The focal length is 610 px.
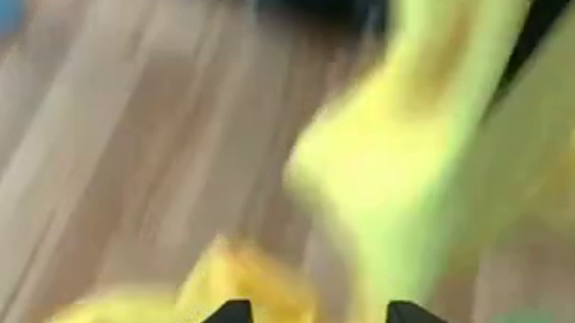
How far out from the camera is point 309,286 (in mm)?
433

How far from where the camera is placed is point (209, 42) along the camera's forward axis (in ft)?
1.768

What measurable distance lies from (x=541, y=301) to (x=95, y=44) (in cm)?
41.0

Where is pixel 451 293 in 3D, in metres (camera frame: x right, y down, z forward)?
(0.122, 0.099, 0.453)

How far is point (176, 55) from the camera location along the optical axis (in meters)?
0.525

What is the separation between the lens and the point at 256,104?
51.3cm

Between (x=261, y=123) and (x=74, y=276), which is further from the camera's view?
(x=261, y=123)

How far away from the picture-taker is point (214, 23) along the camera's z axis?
55.2cm

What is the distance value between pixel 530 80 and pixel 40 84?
1.297ft

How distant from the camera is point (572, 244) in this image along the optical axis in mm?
490

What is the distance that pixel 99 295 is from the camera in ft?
1.315

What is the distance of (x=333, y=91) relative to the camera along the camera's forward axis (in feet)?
1.761

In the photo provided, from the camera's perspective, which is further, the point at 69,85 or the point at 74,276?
the point at 69,85

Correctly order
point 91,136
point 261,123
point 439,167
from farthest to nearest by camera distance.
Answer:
point 261,123, point 91,136, point 439,167

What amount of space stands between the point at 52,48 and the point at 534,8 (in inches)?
16.42

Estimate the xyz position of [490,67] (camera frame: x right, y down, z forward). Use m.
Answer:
(0.059, -0.027, 0.182)

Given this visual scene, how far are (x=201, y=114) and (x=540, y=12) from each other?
0.343 m

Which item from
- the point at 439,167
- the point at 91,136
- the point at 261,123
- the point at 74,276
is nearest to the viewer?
the point at 439,167

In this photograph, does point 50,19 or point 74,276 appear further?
point 50,19

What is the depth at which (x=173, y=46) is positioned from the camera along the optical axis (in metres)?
0.529

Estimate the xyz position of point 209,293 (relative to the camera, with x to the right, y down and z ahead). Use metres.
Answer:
(-0.052, 0.087, 0.397)

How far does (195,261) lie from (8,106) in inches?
7.47

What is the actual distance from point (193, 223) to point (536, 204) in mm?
254
